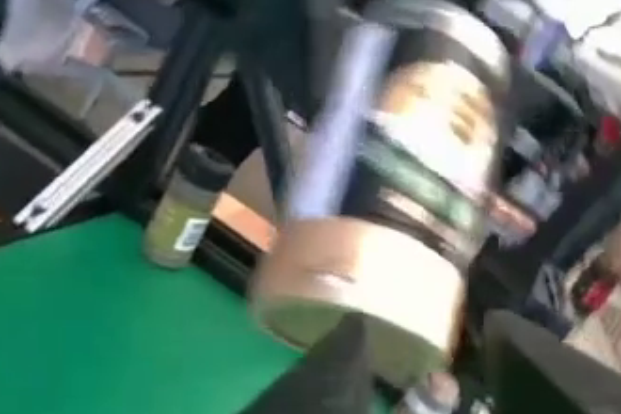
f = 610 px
I want to know the distance between the gripper fingertips and the spice jar at <177, 226>. [cm]
=> 44.4
